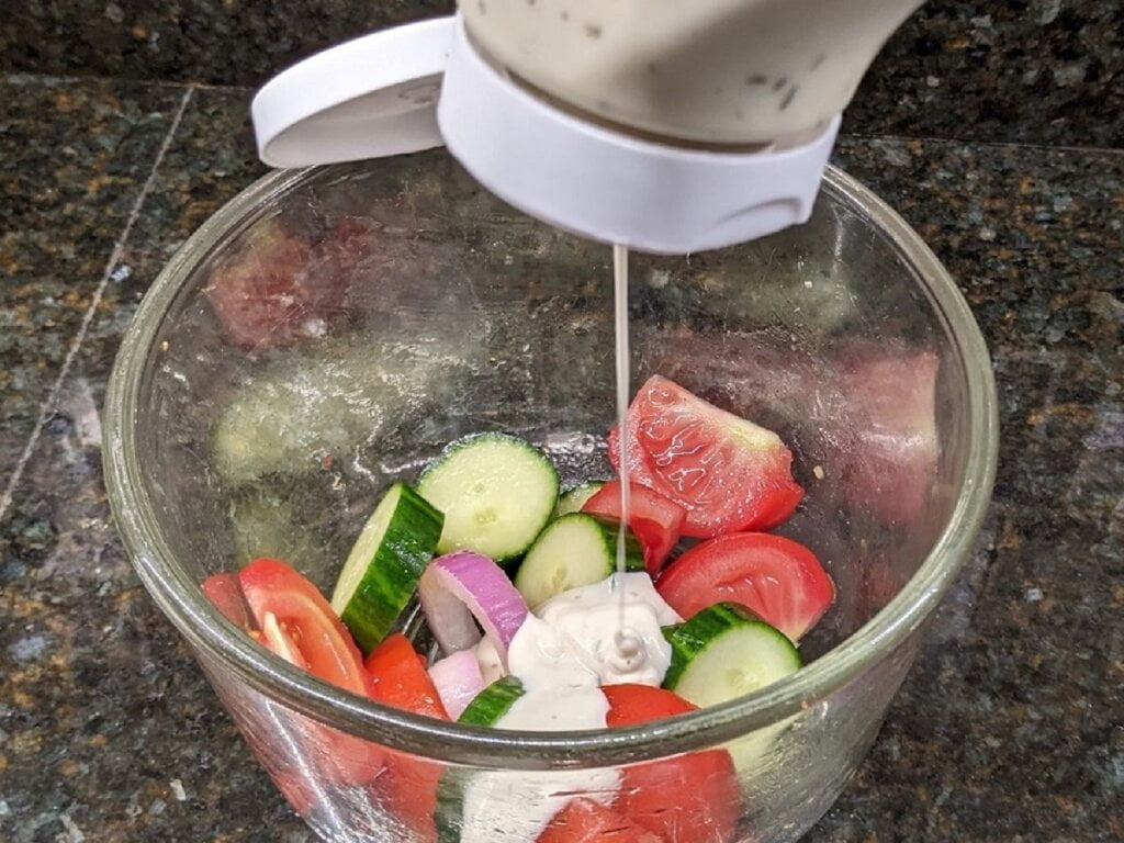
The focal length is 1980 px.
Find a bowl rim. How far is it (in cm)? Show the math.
Position in the image: (542, 745)
Edges: (124, 543), (974, 543)
Size in the image = 974 - 124 = 850 px
Physical size ≈ 17.8 cm
Distance = focal length * physical size / size in the image = 1980 * 17.8 / 850 = 41.5 cm
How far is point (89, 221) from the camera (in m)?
0.627
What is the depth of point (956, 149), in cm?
63.8
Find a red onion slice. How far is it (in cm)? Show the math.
Position in the image: (469, 602)
Edges: (425, 570), (514, 634)
Size in the image = sqrt((514 - 425)^2 + (634 - 570)^2) = 110 px
Physical size ≈ 2.8 cm
Distance = focal length * physical size / size in the image = 1980 * 2.8 / 110 = 50.4 cm
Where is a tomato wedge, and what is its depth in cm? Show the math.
Position in the image: (319, 658)
Edges: (272, 559), (358, 784)
Size in the image = sqrt((358 - 272)^2 + (784 - 559)^2) = 241 px
Physical size ≈ 5.7 cm
Distance = focal length * physical size / size in the image = 1980 * 5.7 / 241 = 46.8 cm
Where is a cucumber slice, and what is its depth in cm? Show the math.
Position in the image: (385, 564)
Edges: (357, 643), (417, 495)
Size in the image = sqrt((417 - 357)^2 + (643 - 495)^2) = 160 px
Physical size ≈ 4.0 cm
Distance = focal length * physical size / size in the image = 1980 * 4.0 / 160 = 49.5 cm
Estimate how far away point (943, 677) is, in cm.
50.5
